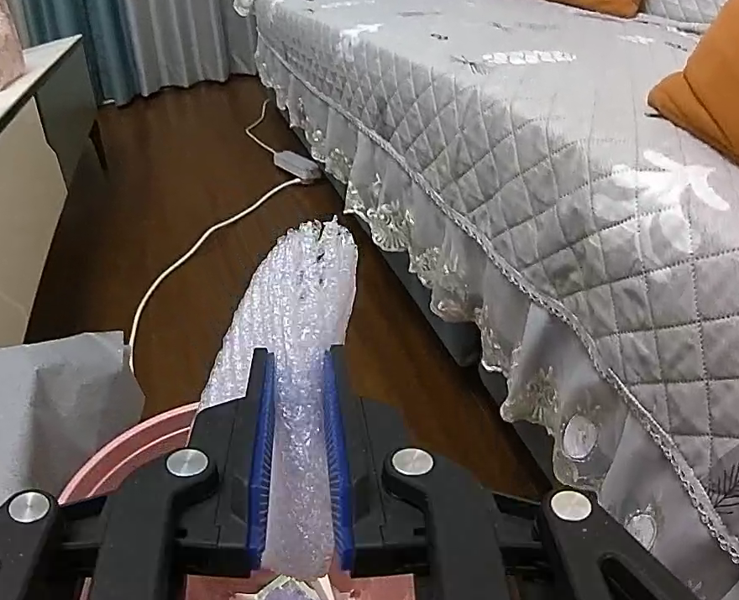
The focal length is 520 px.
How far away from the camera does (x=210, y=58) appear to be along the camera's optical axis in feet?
6.286

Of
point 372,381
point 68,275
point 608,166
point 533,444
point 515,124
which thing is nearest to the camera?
point 608,166

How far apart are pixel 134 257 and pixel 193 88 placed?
4.222 ft

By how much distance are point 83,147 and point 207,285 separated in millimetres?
512

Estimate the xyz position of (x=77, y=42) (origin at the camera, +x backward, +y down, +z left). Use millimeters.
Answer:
(-1051, -657, 741)

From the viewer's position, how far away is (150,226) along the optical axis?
1075 mm

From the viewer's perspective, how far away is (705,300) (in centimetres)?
25.9

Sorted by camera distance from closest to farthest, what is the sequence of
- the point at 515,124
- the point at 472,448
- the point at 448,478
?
the point at 448,478
the point at 515,124
the point at 472,448

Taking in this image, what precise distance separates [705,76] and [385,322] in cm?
59.1

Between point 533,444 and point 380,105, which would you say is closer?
point 533,444

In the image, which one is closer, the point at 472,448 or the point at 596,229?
the point at 596,229

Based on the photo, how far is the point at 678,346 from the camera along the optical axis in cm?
28.1

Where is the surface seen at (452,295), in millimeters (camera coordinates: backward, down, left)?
(-583, -4, -94)

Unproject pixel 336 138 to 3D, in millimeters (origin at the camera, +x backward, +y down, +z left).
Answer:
(-875, -282, 55)

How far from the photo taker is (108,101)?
5.950 ft

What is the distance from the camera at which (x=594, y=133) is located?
35.2 centimetres

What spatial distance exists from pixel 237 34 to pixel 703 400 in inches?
84.11

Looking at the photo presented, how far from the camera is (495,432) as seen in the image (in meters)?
0.645

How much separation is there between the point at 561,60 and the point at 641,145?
0.805ft

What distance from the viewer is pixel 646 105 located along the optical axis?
1.311 feet

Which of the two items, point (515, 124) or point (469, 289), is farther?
point (469, 289)

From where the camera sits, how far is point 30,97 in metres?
0.659

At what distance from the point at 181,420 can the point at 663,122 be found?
17.47 inches
